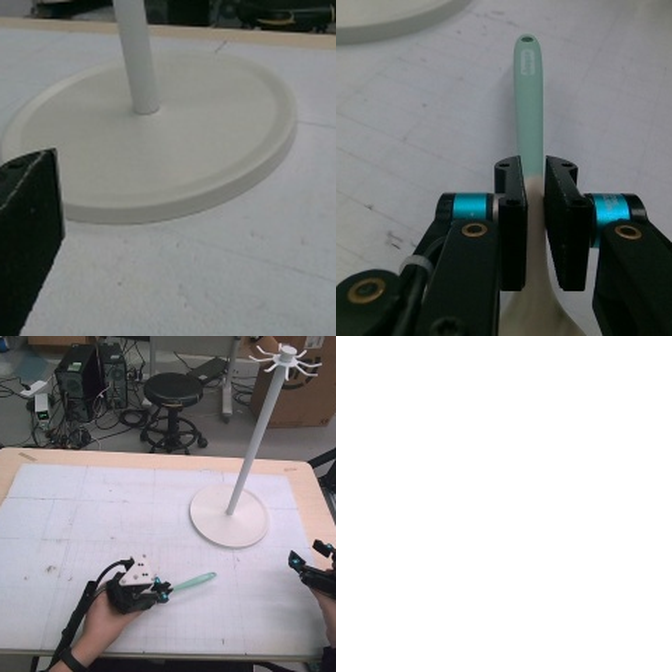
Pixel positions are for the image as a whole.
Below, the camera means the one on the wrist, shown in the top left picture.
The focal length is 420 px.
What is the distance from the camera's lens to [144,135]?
0.881 feet

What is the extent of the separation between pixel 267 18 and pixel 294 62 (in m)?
0.805

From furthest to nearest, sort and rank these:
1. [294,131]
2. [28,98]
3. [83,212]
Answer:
[28,98] → [294,131] → [83,212]

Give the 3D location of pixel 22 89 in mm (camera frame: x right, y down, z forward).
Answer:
(-134, -73, 381)

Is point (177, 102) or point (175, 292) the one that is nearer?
point (175, 292)

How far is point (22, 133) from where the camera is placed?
0.958 ft

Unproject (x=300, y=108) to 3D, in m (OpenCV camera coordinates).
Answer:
(0.094, -0.042, 0.295)

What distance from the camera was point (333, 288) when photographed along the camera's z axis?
0.176m

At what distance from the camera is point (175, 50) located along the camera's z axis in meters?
0.377

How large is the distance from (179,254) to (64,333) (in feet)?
0.203

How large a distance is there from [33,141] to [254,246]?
0.538ft

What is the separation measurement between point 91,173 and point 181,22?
145.7cm

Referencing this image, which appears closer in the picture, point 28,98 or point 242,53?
point 28,98

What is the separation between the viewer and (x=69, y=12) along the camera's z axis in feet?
8.661

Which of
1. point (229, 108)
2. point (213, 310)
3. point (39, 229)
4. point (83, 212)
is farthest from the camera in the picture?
point (229, 108)

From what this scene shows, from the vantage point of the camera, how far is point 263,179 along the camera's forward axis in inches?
9.37

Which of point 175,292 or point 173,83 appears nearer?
point 175,292

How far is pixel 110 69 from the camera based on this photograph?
36.2 cm

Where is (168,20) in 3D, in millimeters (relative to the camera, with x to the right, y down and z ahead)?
(1, -541, 1510)

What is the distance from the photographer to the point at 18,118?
12.18 inches

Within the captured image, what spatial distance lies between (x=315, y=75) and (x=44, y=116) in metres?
0.213

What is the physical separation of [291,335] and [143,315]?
6.0 cm

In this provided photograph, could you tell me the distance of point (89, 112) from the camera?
304mm
